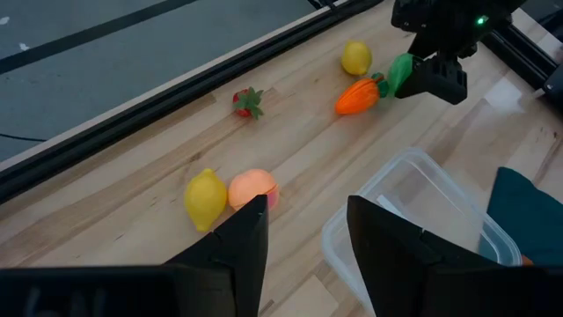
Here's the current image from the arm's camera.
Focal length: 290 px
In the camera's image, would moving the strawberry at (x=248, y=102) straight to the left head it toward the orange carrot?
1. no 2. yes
1
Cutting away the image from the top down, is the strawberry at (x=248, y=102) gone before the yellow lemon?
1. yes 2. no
1
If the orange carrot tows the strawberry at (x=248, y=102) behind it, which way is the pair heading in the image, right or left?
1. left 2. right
2
